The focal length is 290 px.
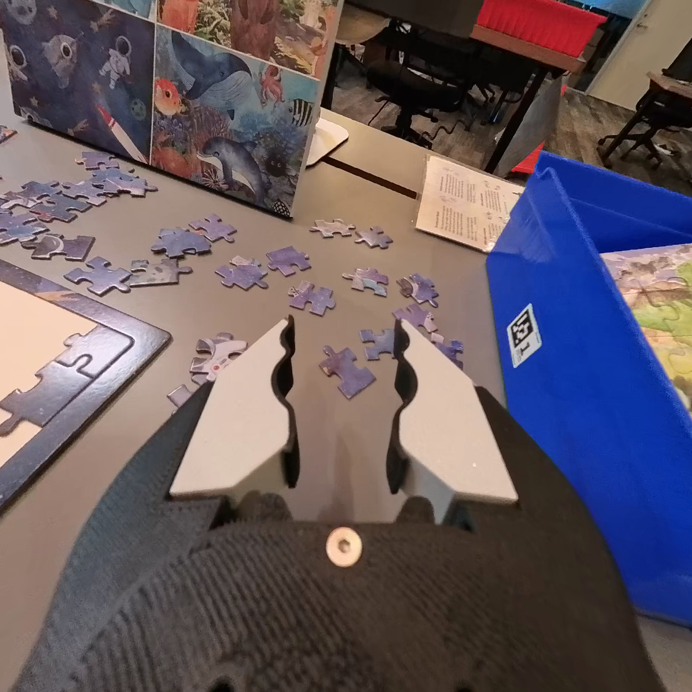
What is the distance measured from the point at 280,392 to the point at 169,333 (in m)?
0.138

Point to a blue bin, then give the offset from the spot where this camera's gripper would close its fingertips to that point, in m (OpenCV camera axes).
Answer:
(584, 374), offset (0.121, 0.029, -0.005)

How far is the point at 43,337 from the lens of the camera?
0.176m

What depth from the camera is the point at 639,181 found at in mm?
245

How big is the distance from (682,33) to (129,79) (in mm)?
7152

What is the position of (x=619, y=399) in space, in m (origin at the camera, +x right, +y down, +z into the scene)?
(0.117, 0.023, 0.125)

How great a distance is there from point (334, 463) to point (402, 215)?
0.954 feet

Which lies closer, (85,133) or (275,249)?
(275,249)

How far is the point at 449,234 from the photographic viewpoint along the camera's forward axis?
331mm

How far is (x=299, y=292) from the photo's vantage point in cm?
23.9

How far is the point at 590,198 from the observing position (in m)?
0.258

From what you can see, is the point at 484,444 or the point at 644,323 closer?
the point at 484,444

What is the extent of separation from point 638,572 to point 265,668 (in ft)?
0.450

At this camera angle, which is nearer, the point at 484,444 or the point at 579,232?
the point at 484,444

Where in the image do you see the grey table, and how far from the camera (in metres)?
(245, 311), 0.218 metres

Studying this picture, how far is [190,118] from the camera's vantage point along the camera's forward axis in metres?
0.271

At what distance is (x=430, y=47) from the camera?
1.377 meters

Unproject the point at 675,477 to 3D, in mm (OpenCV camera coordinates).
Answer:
(111, 44, 98)

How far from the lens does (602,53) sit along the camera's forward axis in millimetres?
4491
